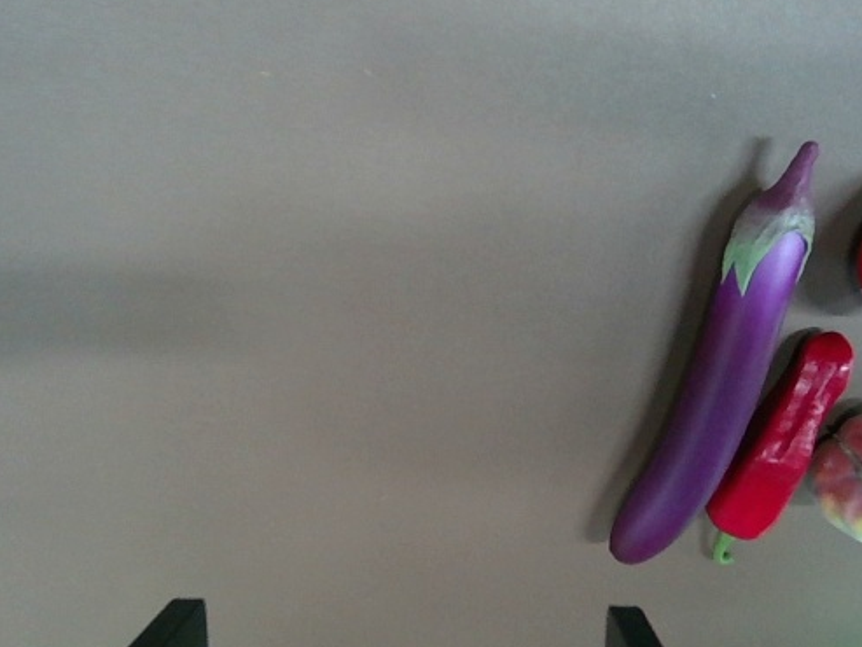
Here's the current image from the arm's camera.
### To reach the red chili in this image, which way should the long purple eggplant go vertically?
down

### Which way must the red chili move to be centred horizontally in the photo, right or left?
left

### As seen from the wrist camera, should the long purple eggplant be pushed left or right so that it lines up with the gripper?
left

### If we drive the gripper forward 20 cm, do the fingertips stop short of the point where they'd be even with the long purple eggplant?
no

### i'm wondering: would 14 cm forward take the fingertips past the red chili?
no

